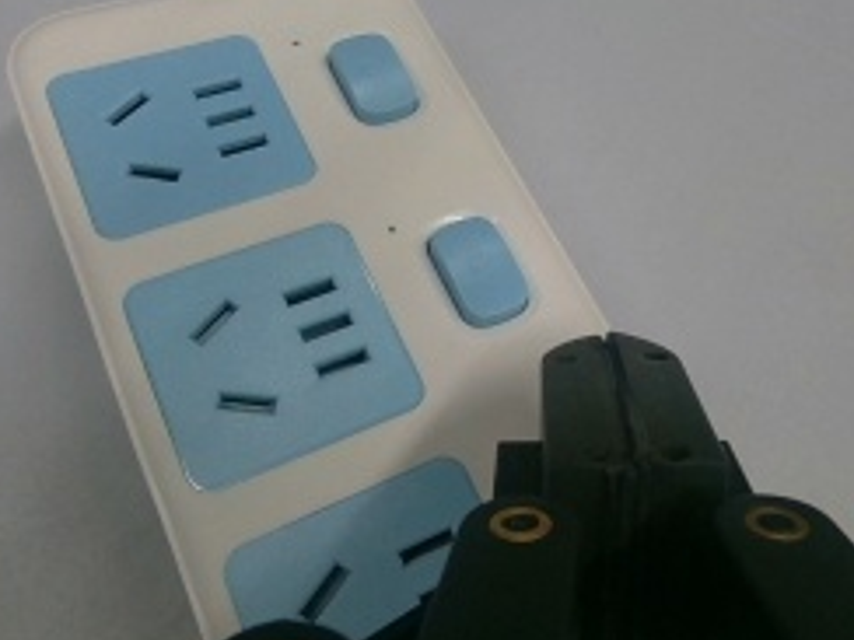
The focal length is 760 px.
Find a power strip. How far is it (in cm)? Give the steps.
Position in the image: (337, 292)
Endpoints: (106, 365), (537, 209)
Size in the image = √((537 - 106)² + (365 - 209)²) = 458 px
True size ≈ 6.9 cm
Depth = focal length × true size / size in the image = 760 × 6.9 / 458 = 11.4 cm
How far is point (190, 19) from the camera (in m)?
0.13
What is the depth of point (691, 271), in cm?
16.3
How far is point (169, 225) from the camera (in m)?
0.11
